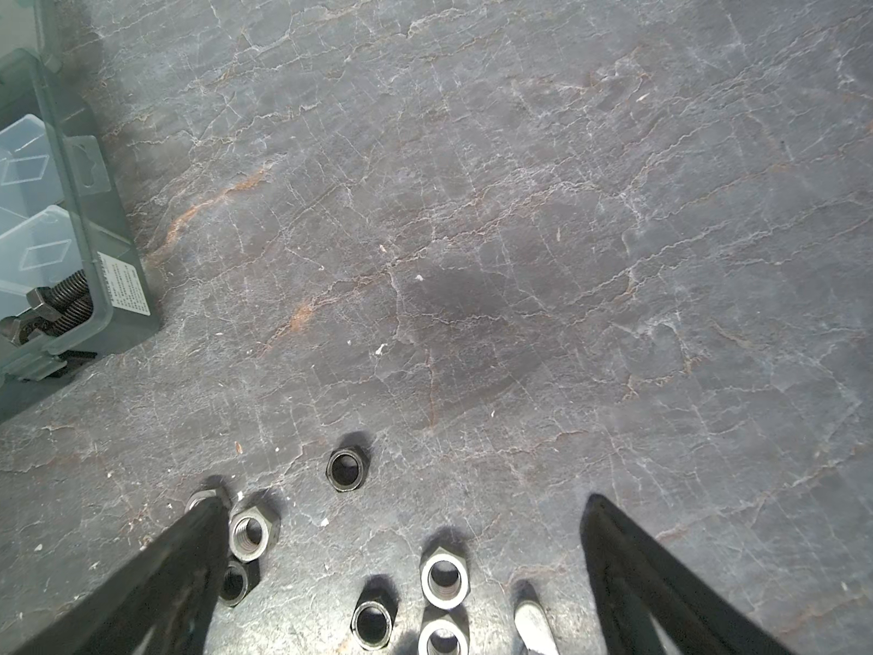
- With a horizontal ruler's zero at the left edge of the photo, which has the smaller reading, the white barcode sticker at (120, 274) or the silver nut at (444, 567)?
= the white barcode sticker
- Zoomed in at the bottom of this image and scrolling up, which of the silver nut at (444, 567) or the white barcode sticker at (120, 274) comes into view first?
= the silver nut
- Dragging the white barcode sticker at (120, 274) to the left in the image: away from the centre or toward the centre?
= away from the centre
